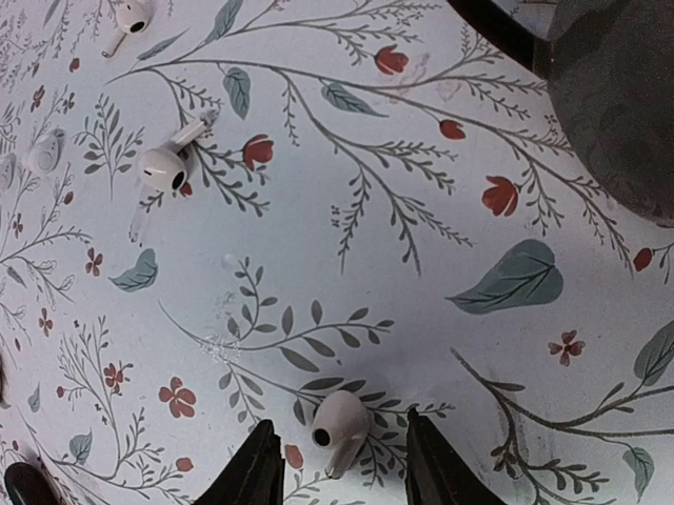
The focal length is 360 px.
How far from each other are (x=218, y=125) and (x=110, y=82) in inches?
3.06

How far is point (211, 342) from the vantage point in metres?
0.114

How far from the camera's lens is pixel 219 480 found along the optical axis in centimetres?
6.2

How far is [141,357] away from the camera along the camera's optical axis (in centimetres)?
12.1

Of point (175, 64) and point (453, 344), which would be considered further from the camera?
point (175, 64)

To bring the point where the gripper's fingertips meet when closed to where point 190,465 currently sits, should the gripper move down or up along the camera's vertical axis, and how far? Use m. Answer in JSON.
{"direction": "down", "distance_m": 0.031}

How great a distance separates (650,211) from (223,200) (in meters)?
0.134

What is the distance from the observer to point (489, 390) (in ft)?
0.307

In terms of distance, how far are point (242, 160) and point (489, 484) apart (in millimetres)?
134

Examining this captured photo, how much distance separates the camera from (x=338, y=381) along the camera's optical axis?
0.340 feet

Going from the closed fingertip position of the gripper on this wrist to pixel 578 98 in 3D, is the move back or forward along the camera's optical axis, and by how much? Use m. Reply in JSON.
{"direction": "back", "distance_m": 0.022}

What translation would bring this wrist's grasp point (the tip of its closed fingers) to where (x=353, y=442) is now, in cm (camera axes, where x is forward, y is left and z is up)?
(0.0, -0.3, -0.3)

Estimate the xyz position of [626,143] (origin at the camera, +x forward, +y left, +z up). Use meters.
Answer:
(0.062, -0.066, 0.025)

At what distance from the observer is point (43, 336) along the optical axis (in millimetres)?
138

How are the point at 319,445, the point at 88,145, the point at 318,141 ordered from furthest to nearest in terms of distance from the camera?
the point at 88,145
the point at 318,141
the point at 319,445

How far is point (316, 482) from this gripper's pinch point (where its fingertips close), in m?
0.029

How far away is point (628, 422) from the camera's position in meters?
0.081

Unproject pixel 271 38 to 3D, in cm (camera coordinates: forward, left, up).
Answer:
(11.6, 2.5, 7.9)

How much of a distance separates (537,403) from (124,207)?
0.163 meters

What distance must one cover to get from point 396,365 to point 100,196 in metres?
0.136

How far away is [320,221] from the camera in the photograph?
10.7 cm

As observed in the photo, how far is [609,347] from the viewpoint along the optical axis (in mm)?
85

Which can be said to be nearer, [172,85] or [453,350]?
[453,350]

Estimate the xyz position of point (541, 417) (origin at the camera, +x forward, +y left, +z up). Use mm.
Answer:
(89, -62, -51)

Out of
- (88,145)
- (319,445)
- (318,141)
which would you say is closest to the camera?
(319,445)

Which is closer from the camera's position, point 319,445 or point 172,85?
point 319,445
